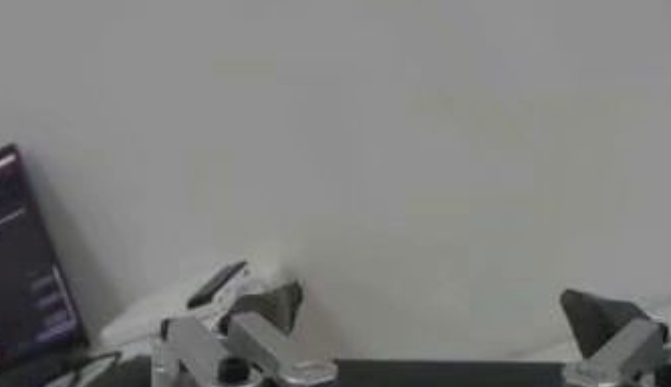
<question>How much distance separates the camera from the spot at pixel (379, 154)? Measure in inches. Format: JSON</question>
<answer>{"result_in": 28}</answer>
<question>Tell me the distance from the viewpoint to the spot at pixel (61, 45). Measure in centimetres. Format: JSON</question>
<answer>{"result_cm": 77}</answer>
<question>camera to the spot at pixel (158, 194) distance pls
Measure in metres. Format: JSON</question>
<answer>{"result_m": 0.79}</answer>
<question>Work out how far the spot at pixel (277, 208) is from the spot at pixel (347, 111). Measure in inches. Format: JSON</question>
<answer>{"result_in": 5}</answer>
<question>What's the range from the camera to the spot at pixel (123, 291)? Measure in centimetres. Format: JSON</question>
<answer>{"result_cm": 84}</answer>
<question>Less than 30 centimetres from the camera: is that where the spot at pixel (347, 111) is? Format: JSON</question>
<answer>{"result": false}</answer>
